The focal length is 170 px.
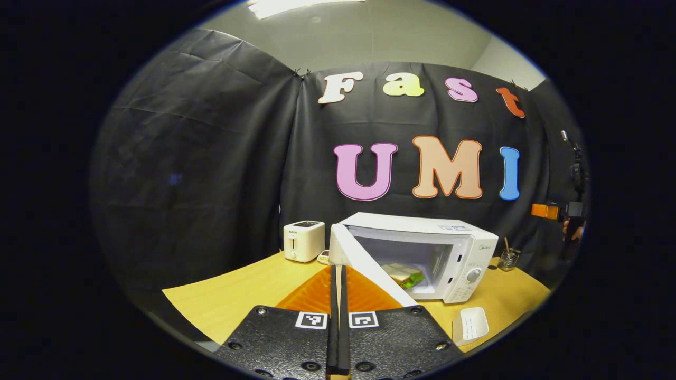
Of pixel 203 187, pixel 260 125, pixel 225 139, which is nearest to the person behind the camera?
pixel 203 187

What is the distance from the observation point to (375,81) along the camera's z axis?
0.778m

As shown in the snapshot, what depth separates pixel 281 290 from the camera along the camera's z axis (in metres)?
0.397

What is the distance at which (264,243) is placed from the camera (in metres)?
0.796

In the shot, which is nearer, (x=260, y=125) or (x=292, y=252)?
(x=292, y=252)

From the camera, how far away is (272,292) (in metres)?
0.374

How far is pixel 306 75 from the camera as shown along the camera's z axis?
3.294ft

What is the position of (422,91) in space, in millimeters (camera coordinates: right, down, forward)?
(449, -613, 662)

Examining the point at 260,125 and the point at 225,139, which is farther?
the point at 260,125

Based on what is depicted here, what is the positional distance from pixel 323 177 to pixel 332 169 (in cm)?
6.7

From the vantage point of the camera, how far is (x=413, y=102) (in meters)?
0.683

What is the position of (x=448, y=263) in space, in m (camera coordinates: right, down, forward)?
(0.272, 0.196, 0.316)

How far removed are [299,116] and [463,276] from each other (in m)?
1.163

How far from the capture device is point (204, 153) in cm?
48.7

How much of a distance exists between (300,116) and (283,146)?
10.03 inches

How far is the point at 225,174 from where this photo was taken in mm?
587

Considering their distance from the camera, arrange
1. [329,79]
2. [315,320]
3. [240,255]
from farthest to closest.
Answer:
[329,79]
[240,255]
[315,320]

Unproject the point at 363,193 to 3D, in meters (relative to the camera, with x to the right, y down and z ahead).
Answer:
(0.120, 0.003, 0.784)

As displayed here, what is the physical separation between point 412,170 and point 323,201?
0.471 meters

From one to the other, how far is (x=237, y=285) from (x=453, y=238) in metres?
0.599

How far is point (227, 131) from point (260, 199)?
0.408 meters

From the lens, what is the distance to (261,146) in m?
0.767

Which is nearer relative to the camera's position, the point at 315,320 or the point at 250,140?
the point at 315,320
